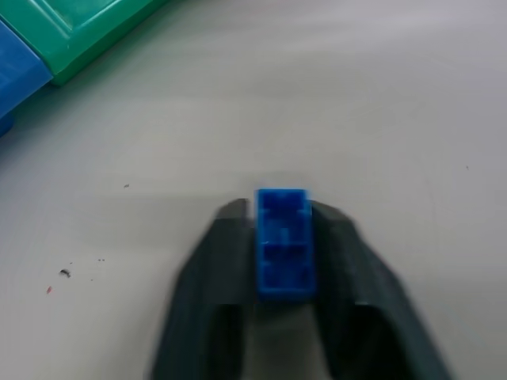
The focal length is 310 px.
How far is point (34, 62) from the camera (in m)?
0.111
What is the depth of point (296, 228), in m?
0.086
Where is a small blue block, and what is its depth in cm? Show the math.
Position in the image: (284, 243)
Opposite edges: (286, 188), (286, 301)
Size in the image = 301 - 188 = 113 px
Real size ≈ 3.1 cm
Distance from the camera = focal length × real size / size in the image = 310 × 3.1 / 113 = 8.5 cm
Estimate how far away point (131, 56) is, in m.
0.149
